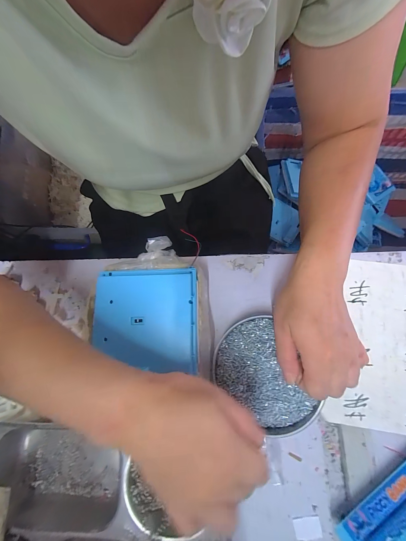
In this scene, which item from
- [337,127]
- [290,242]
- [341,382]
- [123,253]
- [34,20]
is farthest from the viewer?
[290,242]

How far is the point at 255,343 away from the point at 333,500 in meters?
0.196

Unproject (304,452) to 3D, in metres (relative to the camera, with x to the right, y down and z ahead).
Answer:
(0.125, 0.225, 0.265)

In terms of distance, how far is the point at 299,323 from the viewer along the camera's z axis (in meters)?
0.214

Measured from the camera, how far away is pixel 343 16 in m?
0.164

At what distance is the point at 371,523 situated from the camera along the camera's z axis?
22.2 cm

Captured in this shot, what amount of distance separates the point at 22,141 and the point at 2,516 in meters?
1.024

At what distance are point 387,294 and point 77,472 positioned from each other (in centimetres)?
46.6

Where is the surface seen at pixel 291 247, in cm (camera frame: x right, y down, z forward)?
(35.3, -9.2, 85.6)

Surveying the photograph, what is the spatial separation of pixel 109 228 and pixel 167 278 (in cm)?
26.5

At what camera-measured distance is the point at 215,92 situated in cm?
19.8

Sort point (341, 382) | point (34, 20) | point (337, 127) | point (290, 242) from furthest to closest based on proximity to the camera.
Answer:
point (290, 242) > point (337, 127) > point (341, 382) > point (34, 20)

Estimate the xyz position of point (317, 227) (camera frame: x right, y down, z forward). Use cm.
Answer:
(12.6, -4.7, 23.8)

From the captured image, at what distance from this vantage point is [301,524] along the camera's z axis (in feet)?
0.819

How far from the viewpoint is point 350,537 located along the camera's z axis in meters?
0.221

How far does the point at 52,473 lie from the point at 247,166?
56.3 centimetres

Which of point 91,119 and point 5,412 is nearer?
point 91,119

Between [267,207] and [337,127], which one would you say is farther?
[267,207]

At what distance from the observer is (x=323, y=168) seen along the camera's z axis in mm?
260

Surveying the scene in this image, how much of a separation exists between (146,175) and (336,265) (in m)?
0.238

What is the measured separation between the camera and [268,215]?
0.478m

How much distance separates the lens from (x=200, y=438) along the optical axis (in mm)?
156
